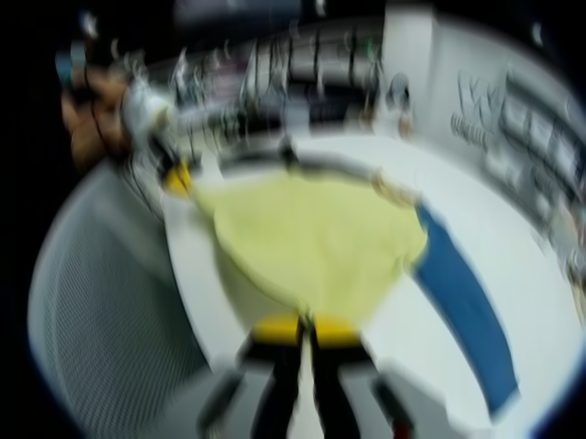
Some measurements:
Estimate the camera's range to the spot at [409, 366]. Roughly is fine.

147 mm

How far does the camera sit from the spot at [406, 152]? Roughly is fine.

676 mm

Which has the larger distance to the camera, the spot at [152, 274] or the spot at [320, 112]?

the spot at [320, 112]

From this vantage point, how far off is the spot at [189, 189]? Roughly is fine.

275 mm

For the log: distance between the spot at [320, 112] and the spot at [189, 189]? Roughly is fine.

2147 mm

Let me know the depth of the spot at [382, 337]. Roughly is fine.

176 mm

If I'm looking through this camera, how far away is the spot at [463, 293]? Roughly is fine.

209 mm

